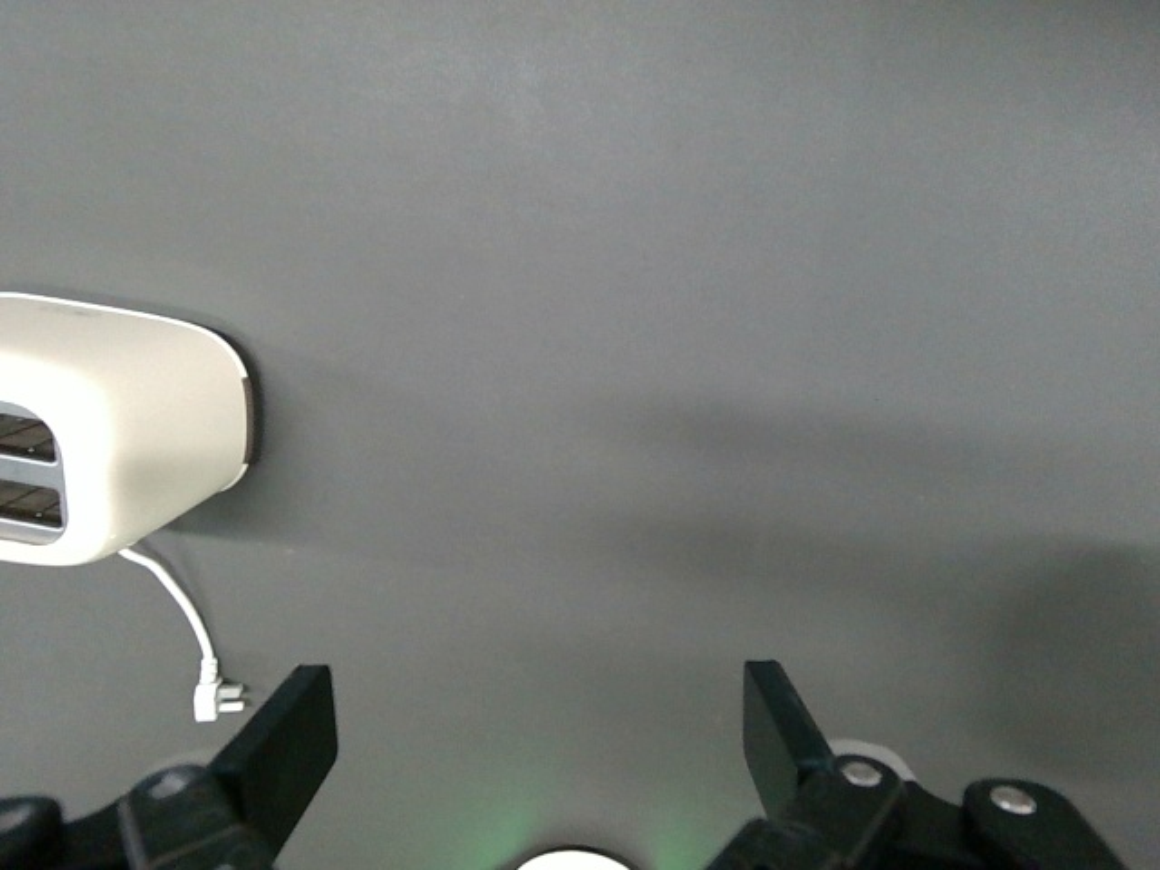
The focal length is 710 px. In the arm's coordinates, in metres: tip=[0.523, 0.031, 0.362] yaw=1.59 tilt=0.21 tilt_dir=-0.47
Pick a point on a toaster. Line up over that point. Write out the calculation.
Toaster: at (115, 434)
Where the gripper would land: (621, 390)
Offset right in the picture ≈ -0.285 m
Offset up in the picture ≈ 0.005 m, after correcting for the viewing angle (in raw pixels, the point is below the landing spot)
Picture right, in the arm's axes = (cos(yaw), sin(yaw)) = (cos(1.59), sin(1.59)) = (-0.019, 1.000)
Picture up, in the arm's axes = (-sin(yaw), cos(yaw)) = (-1.000, -0.019)
Move = offset right × picture right + offset up × picture up = -0.285 × (-0.019, 1.000) + 0.005 × (-1.000, -0.019) = (0.000, -0.285) m
Target = tip + move = (0.523, 0.031) + (0.000, -0.285) = (0.523, -0.254) m
Distance to move = √(0.000² + (-0.285)²) = 0.285 m
Lined up to begin with (within 0.02 m)? 0.285 ≥ 0.02, so no
